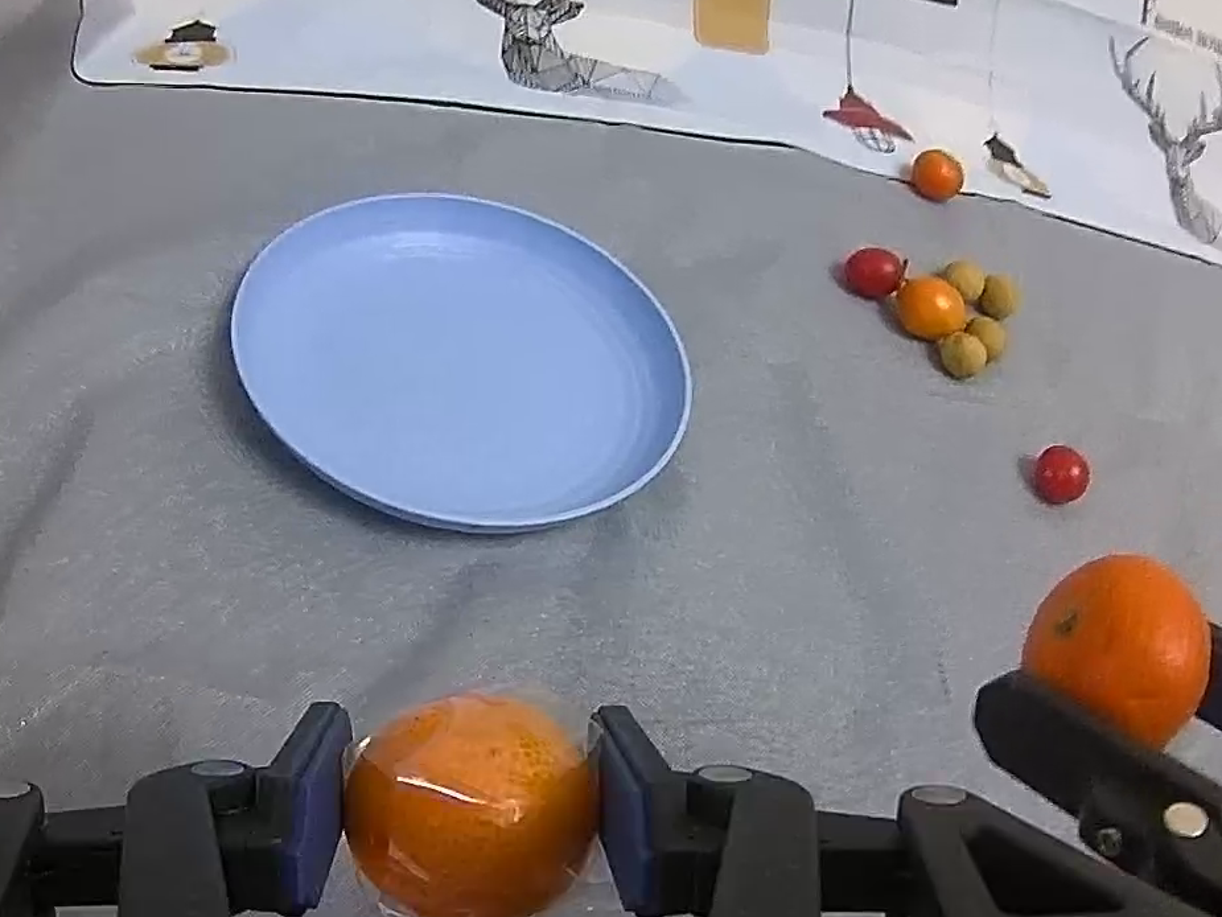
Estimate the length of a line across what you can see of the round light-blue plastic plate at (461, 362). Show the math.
Real span ~ 19.8 cm
Opposite edges: (227, 313), (689, 415)
Apparent span = sqrt((689 - 227)**2 + (415 - 313)**2) = 473 px
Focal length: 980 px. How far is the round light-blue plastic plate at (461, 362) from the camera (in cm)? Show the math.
Distance = focal length * real span / apparent span = 980 * 19.8 / 473 = 41.0 cm
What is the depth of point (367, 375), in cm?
41.1
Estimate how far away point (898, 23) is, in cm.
66.0
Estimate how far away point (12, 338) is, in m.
0.38
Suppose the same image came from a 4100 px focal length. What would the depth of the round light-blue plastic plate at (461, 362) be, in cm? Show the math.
Distance = focal length * real span / apparent span = 4100 * 19.8 / 473 = 171.6 cm
